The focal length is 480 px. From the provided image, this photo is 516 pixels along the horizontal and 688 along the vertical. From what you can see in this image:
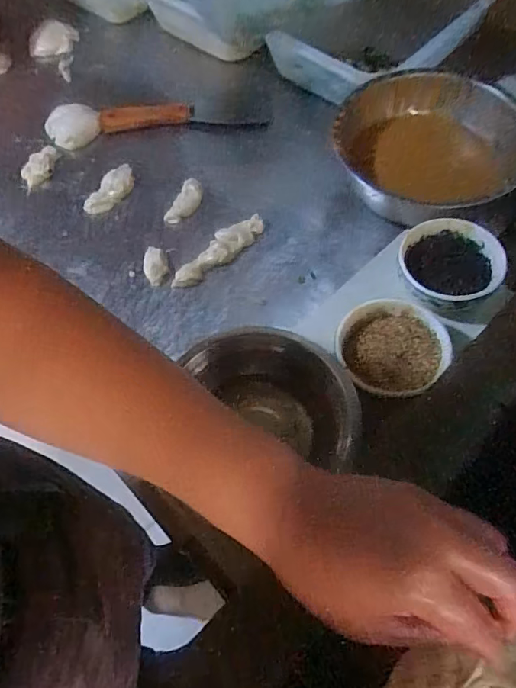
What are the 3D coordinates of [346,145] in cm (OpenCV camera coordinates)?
(11.0, -24.5, 58.7)

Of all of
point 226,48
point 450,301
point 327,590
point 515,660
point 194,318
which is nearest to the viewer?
point 327,590

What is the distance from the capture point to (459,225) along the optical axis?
0.453 metres

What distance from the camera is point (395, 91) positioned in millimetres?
541

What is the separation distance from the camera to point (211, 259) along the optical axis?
0.519m

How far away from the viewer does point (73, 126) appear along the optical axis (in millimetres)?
686

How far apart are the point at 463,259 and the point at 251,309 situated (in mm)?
215

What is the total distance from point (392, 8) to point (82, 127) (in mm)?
463

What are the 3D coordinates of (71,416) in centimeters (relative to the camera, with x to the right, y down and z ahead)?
(-10.8, 4.2, 27.5)

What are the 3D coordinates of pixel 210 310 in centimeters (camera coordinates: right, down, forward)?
(-5.1, -3.6, 51.0)

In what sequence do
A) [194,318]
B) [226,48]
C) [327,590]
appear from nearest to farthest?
[327,590], [194,318], [226,48]

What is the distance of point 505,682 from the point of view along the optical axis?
24.7cm

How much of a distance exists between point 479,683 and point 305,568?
0.374ft

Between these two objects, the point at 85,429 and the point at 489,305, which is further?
the point at 489,305

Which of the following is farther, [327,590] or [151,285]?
[151,285]

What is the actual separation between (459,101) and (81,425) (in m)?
0.530

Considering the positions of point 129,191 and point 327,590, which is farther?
point 129,191

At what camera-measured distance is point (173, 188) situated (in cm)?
58.3

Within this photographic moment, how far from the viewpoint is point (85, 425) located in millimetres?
276

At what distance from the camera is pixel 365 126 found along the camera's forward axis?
0.574 meters

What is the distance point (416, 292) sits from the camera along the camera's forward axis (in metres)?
0.439

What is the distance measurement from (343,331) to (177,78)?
2.219 feet

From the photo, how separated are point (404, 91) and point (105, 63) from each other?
65.1 cm
